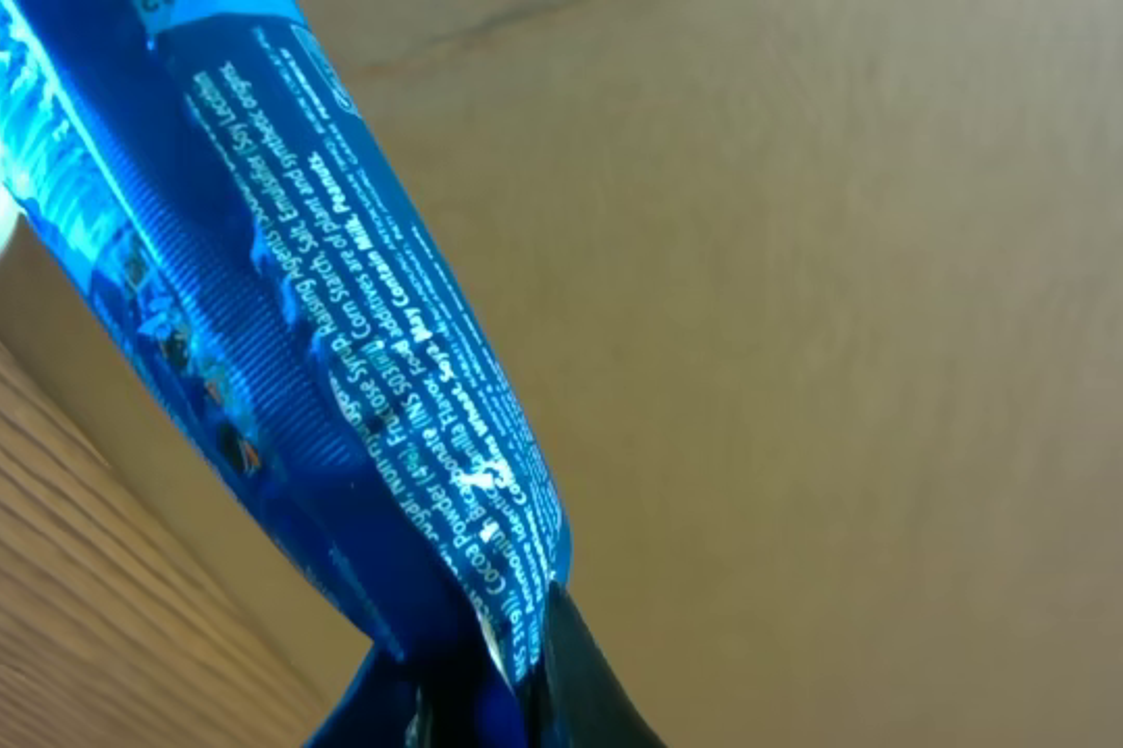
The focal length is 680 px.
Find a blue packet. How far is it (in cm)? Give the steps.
Position in the image: (165, 125)
Opposite edges: (167, 406), (433, 248)
Size in the image = sqrt((433 - 167)^2 + (406 - 248)^2) = 309 px
Real size ≈ 3.8 cm
Distance from the camera = focal length * real size / size in the image = 680 * 3.8 / 309 = 8.4 cm
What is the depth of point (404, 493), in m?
0.074
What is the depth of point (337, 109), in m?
0.089
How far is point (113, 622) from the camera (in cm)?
24.7
